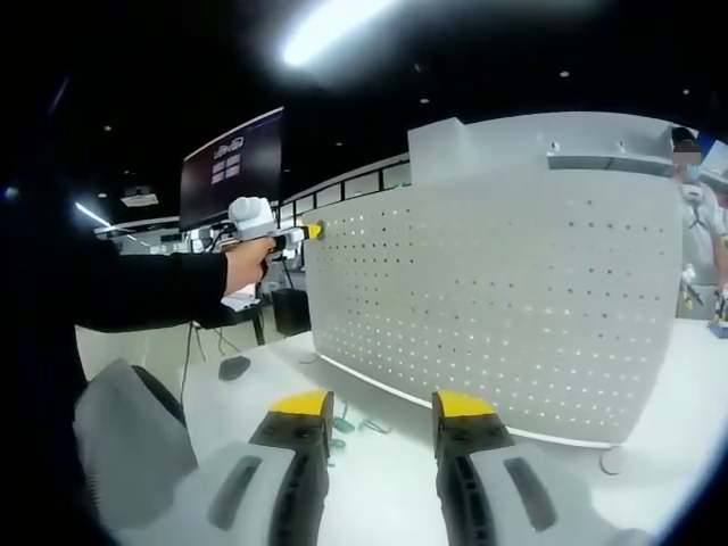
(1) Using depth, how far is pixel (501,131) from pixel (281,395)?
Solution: 3105 millimetres.
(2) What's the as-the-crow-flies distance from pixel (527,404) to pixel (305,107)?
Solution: 3113 millimetres.
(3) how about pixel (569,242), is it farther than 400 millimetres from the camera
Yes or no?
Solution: No.
